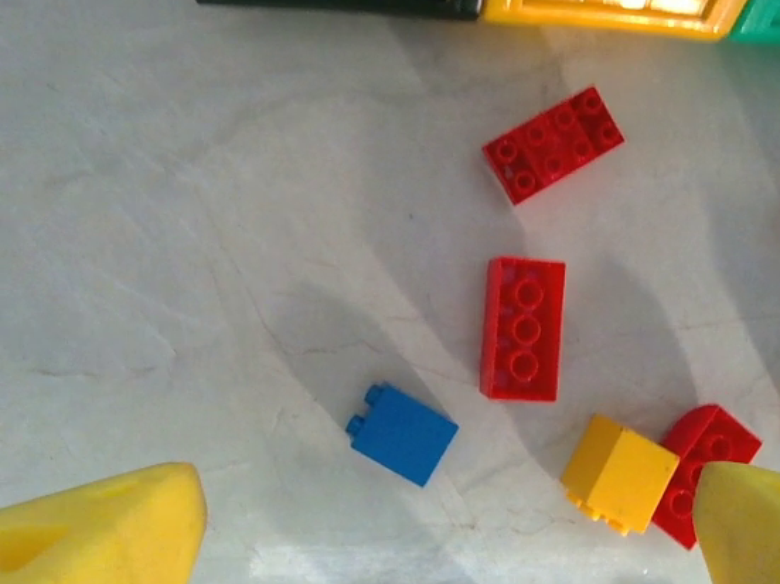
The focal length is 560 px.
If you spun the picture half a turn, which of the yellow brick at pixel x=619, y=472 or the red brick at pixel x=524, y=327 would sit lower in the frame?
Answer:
the red brick
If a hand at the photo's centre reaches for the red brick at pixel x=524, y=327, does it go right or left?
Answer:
right
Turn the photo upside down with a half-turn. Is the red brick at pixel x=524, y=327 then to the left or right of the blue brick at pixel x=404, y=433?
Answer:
left
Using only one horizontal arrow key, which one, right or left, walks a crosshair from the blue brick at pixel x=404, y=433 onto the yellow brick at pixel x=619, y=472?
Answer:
right
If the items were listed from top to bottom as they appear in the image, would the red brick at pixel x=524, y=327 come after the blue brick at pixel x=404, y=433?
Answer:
no
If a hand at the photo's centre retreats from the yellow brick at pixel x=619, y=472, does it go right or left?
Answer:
left
